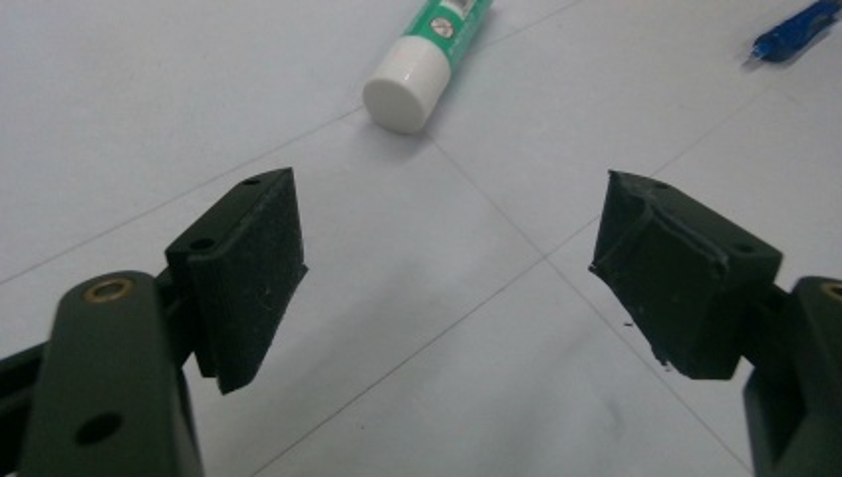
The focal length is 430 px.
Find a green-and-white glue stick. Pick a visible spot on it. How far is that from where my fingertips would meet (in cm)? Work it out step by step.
Where the fingertips would meet: pixel (440, 219), depth ≈ 10.8 cm
Green-and-white glue stick: pixel (427, 60), depth ≈ 15.6 cm
Forward = object depth - fingertip depth = 15.6 - 10.8 = 4.8 cm
Right of the fingertips ≈ -0.2 cm
Down from the fingertips ≈ -6.0 cm
Distance = √(forward² + right² + down²) = √(4.8² + (-0.2)² + (-6.0)²) = 7.7 cm
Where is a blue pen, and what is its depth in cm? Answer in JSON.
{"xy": [793, 30], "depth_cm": 19.3}
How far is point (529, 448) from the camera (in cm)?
11.7
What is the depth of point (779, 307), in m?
0.070
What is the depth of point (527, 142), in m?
0.170
